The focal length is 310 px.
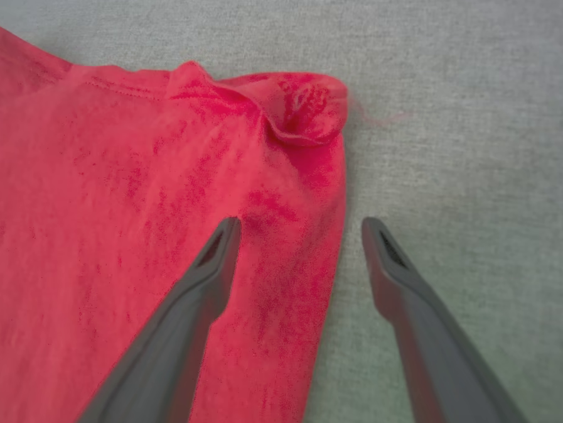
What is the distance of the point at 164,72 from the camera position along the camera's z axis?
17.9 cm

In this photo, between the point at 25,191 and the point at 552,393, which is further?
the point at 25,191

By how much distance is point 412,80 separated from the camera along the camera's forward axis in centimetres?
15.0

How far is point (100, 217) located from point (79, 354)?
65 mm

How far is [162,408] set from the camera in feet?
0.187

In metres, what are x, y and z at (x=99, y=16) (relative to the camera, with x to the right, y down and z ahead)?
(-0.136, -0.145, 0.226)

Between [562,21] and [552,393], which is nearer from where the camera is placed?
[552,393]

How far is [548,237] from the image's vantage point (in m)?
0.117

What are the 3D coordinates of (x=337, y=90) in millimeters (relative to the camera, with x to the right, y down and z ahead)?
(26, -56, 140)

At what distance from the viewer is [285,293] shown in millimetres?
130

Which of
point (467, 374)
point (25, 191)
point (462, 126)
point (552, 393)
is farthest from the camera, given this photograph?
point (25, 191)

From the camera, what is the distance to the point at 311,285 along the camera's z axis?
130 millimetres

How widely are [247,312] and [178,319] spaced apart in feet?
0.198

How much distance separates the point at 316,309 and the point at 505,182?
98mm

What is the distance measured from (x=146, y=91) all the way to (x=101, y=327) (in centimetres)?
12.7

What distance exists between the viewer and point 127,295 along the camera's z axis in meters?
0.147

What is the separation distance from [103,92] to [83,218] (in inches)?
3.05

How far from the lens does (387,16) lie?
0.545ft

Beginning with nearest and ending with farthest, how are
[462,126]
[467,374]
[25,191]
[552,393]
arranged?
[467,374]
[552,393]
[462,126]
[25,191]

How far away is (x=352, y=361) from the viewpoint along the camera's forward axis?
0.123 m

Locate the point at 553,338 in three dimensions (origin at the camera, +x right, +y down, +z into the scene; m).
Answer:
(0.104, 0.049, 0.108)

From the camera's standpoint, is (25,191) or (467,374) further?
(25,191)

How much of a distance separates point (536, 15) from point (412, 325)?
18.2cm
